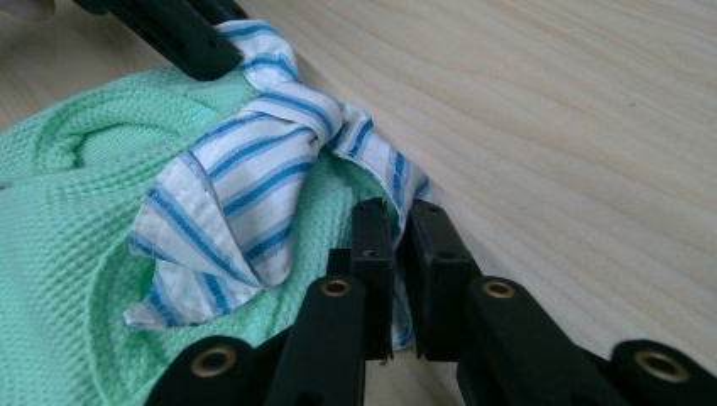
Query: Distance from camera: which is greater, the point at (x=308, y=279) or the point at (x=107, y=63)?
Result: the point at (x=107, y=63)
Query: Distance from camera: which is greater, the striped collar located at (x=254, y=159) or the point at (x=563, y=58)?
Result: the point at (x=563, y=58)
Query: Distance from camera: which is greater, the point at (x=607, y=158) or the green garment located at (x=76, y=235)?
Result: the point at (x=607, y=158)
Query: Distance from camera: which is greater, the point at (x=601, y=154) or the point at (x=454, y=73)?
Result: the point at (x=454, y=73)
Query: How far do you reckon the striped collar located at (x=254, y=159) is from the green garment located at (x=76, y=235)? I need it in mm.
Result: 50mm
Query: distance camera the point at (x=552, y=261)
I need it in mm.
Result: 110mm
